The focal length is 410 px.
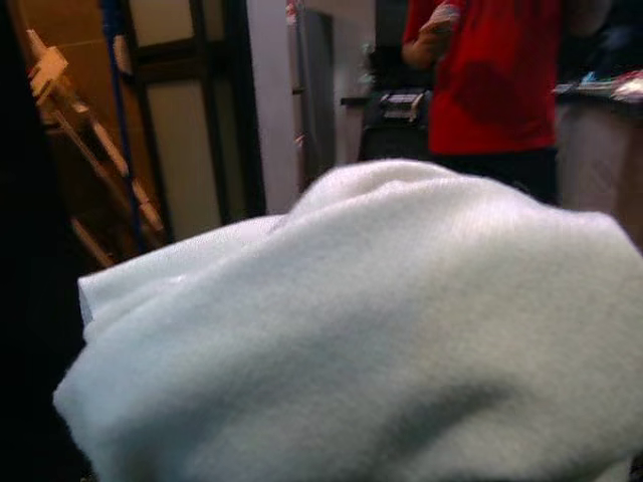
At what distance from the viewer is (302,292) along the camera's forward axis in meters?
0.07

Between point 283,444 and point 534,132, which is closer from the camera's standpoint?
point 283,444

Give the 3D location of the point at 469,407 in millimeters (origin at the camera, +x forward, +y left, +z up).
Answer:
(69, -25, -29)

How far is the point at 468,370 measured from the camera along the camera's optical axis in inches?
2.64

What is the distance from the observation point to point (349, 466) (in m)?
0.07

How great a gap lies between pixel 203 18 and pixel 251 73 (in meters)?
0.16

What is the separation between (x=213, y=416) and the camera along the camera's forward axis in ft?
0.24

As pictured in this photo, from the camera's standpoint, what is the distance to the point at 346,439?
7.1 centimetres

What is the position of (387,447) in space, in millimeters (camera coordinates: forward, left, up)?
(71, -11, -37)

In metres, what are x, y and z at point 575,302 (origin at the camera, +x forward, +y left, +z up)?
(0.072, -0.045, -0.012)

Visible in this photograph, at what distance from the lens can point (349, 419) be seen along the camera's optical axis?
0.07 meters

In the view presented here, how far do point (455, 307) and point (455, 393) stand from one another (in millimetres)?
14

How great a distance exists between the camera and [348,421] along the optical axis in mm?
71

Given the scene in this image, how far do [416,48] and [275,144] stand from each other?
1.496 ft

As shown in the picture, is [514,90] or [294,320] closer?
[294,320]

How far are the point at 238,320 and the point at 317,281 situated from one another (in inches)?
0.60

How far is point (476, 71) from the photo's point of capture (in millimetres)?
1014

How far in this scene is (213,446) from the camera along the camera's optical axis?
7.3 centimetres

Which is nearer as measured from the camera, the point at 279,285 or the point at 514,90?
the point at 279,285
